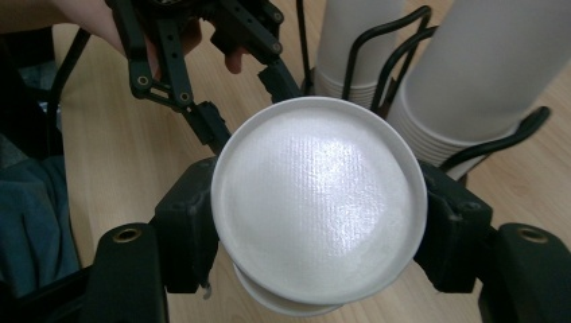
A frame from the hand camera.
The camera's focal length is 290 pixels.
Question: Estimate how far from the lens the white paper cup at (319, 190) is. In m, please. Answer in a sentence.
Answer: The camera is separated from the white paper cup at (319, 190) by 0.079 m.

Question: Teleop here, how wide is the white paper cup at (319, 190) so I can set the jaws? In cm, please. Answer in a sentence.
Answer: The white paper cup at (319, 190) has a width of 5.5 cm.

